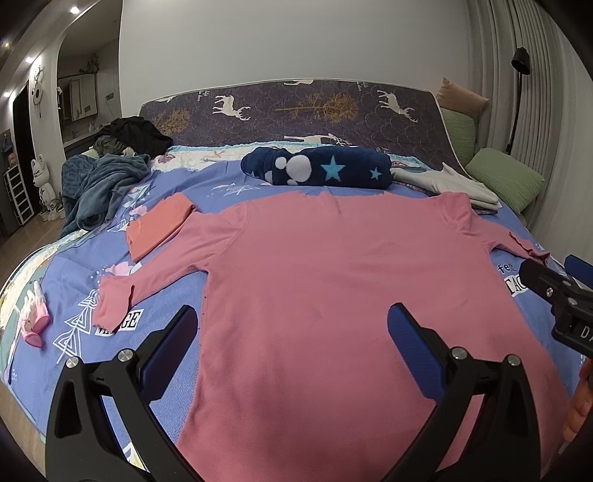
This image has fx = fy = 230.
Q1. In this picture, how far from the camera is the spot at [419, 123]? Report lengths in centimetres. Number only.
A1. 106.2

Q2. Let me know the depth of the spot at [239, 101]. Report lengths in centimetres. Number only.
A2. 110.9

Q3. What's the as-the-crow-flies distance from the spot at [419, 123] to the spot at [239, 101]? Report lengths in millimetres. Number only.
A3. 1048

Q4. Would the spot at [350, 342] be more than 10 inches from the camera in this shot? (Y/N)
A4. N

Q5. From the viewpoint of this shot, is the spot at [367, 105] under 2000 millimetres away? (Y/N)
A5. Y

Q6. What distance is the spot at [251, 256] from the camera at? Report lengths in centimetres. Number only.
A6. 27.6

